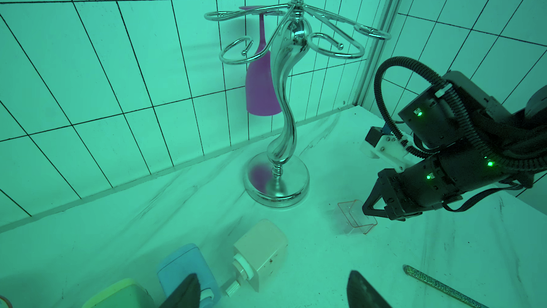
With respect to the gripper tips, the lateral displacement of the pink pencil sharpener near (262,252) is 0.4 centimeters to the left.
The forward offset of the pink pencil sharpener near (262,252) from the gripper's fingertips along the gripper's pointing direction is 12.5 centimeters.
